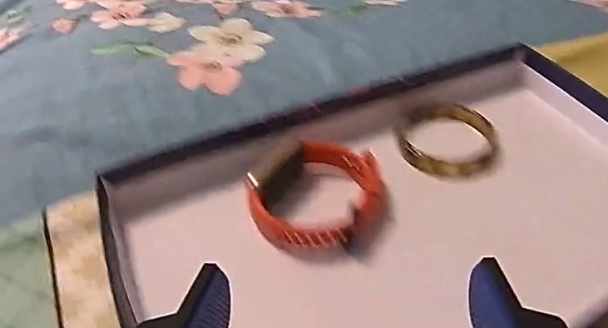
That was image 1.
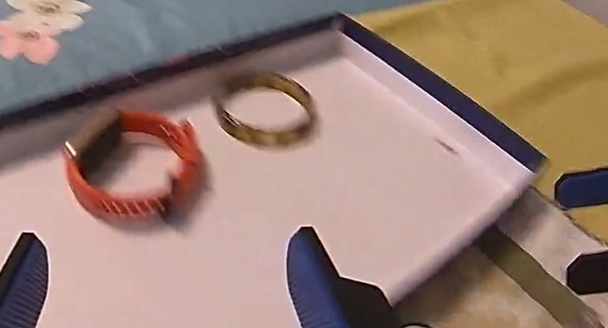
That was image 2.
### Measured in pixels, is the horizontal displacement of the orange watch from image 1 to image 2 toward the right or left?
left

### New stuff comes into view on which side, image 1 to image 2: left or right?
right

